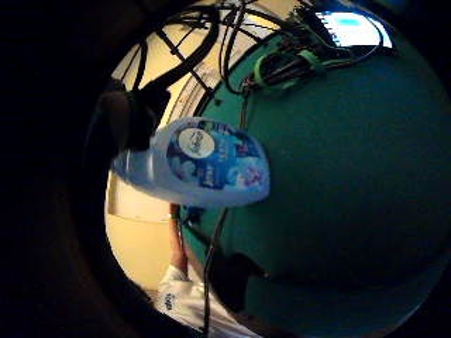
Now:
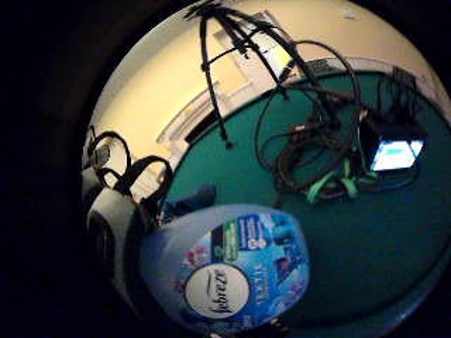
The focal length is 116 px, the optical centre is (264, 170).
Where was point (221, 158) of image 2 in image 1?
[215, 114]
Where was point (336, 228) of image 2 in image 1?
[306, 108]
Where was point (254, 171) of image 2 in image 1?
[235, 105]
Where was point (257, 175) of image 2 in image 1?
[237, 106]
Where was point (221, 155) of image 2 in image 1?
[215, 112]
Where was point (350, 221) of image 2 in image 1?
[323, 96]
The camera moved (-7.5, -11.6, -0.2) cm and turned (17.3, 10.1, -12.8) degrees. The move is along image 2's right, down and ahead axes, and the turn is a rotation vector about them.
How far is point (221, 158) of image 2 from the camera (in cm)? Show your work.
In image 1: (215, 114)
Lens distortion: too large to triangulate
Depth ≈ 48.1 cm
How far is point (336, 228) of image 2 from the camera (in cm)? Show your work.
In image 1: (306, 108)
Lens distortion: too large to triangulate
Depth ≈ 14.3 cm
